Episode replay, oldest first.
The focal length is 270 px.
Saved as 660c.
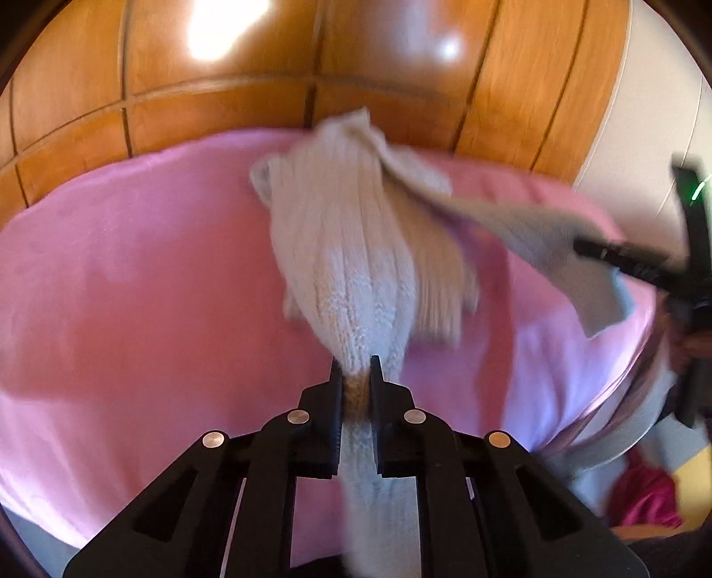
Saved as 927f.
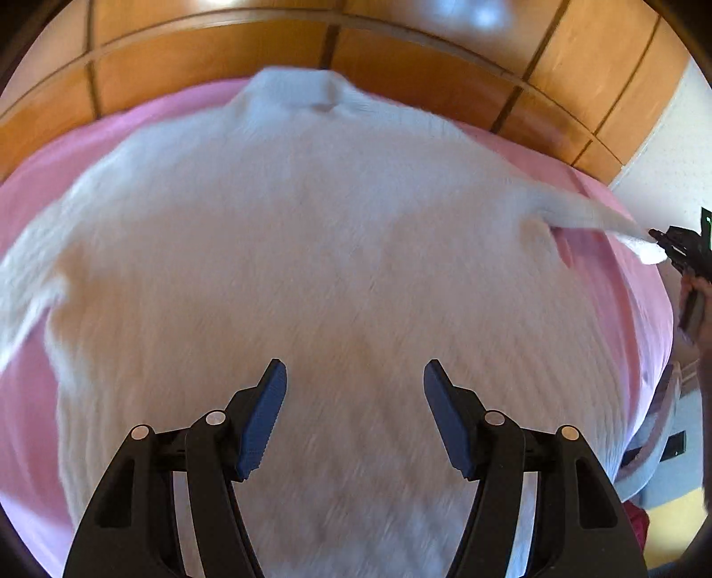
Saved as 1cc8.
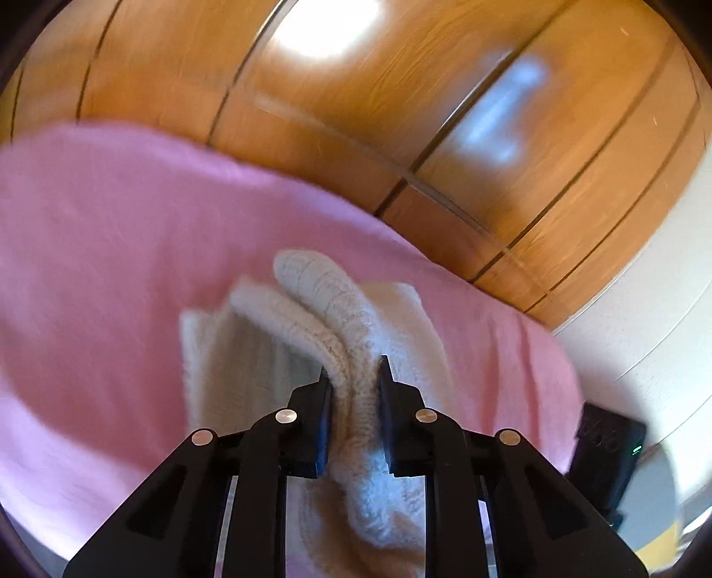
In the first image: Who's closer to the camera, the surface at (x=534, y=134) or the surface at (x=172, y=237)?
surface at (x=172, y=237)

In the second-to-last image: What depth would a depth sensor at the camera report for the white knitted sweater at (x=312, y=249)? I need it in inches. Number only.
5.9

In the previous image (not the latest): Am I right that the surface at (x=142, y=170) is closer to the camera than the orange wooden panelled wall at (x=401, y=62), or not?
Yes.

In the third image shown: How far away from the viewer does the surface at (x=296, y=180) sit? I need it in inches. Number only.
17.5

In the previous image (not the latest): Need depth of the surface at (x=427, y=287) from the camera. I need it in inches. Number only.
6.0

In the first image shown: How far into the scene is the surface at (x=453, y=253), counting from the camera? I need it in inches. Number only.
8.9

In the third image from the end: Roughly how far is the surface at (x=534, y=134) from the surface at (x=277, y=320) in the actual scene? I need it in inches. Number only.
33.7

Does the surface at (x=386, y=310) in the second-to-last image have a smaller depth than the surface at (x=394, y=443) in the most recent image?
No.

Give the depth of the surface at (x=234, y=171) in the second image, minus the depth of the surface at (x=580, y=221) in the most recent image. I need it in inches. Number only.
-16.1

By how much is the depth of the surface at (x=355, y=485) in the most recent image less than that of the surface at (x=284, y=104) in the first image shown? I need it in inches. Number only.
12.9

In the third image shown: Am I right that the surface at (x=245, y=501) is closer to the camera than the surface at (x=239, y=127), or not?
Yes.

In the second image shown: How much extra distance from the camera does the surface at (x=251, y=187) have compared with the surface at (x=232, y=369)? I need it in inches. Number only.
2.0

